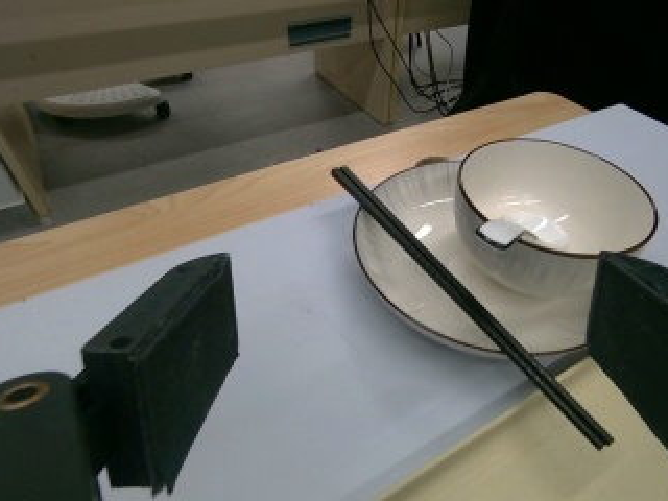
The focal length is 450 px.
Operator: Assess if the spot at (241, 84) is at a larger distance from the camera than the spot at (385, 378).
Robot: Yes.
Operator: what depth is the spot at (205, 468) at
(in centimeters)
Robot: Roughly 21.7 cm from the viewpoint.
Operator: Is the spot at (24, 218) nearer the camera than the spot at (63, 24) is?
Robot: No.
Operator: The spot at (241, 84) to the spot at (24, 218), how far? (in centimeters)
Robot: It comes to 97.7 cm.
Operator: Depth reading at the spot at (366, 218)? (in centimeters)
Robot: The spot at (366, 218) sits about 30.9 cm away.
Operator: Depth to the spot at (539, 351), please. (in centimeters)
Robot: Maybe 24.1 cm.
